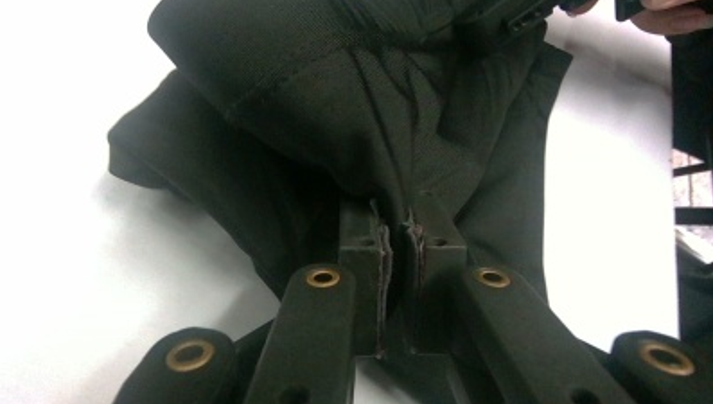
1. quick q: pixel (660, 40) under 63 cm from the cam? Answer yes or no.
yes
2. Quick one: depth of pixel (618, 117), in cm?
22.6 cm
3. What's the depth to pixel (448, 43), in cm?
16.8 cm
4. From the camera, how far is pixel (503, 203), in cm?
16.2 cm
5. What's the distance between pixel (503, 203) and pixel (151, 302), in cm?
13.2 cm
